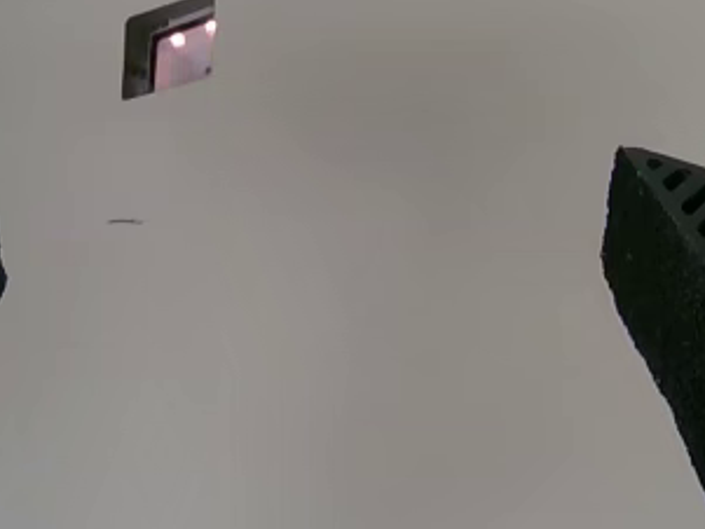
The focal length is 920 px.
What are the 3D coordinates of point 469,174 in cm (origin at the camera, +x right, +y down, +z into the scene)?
(5.0, -3.9, 39.4)

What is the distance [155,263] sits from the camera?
1.533 ft

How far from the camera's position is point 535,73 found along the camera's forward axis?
38.8 cm

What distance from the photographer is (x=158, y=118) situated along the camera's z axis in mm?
485

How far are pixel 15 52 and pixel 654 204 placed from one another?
527 mm

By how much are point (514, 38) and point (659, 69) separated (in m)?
0.065

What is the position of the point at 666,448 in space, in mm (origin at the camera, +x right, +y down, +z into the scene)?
(114, 66, 338)

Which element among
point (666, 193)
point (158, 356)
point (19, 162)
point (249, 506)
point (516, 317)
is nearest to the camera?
point (666, 193)

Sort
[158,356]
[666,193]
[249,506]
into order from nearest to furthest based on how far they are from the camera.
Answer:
[666,193] → [249,506] → [158,356]

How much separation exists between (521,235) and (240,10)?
200 mm

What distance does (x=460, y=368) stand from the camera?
381 millimetres

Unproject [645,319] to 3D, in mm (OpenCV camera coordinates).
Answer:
(32, 6, 103)

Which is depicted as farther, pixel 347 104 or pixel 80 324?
pixel 80 324

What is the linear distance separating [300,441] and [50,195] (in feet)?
0.700

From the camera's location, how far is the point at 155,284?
1.524 ft

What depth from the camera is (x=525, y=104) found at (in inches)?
15.27

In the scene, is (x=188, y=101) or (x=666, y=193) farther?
(x=188, y=101)

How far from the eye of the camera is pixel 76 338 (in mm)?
484

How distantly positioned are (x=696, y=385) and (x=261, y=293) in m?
0.352

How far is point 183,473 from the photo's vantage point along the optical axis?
17.15 inches

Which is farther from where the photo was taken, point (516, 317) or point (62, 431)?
point (62, 431)

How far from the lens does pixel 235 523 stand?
0.418 metres

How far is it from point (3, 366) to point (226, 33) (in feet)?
0.711
